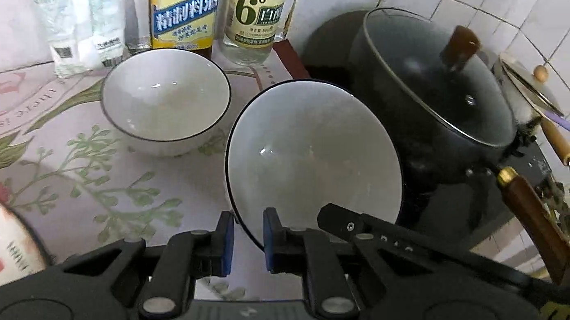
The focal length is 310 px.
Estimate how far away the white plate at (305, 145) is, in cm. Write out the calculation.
Real span: about 9.1 cm
Opposite edges: (296, 80), (319, 209)
Apparent span = sqrt((319 - 296)^2 + (209 - 80)^2) = 131 px
Depth = focal length * real span / apparent span = 310 * 9.1 / 131 = 21.5 cm
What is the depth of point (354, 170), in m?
0.208
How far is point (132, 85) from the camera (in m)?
0.287
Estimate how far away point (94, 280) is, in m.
0.064
